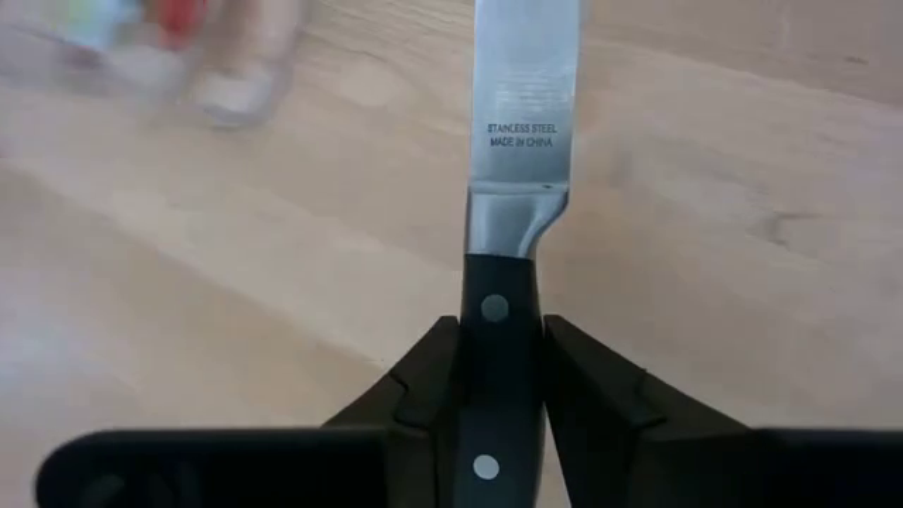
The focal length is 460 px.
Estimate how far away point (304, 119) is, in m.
0.194
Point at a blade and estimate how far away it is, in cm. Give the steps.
Pixel: (528, 28)
Edge pixels: (472, 126), (571, 129)
Span in pixels = √((571 - 472)² + (129 - 126)²) = 99 px
Actual span ≈ 2.2 cm
Depth = focal length · actual span / span in pixels = 460 · 2.2 / 99 = 10.2 cm
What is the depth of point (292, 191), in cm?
19.6
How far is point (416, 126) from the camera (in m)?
0.178
